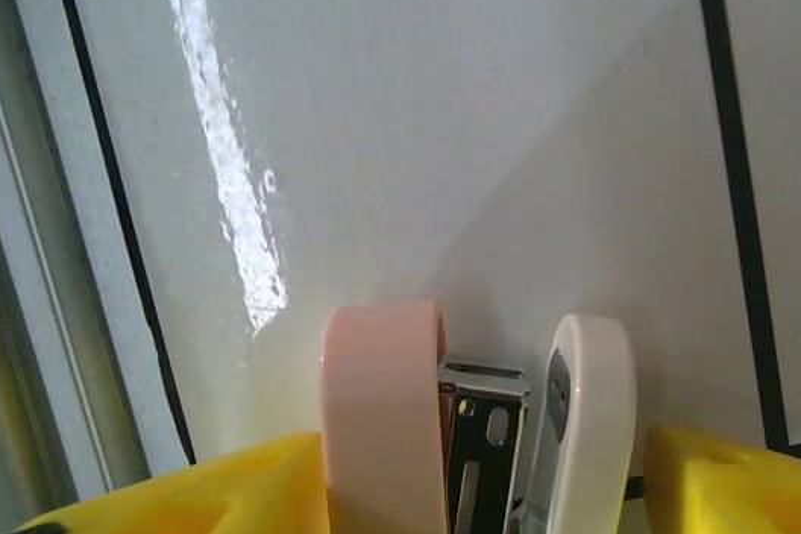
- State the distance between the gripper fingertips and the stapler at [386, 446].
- 2.8 centimeters
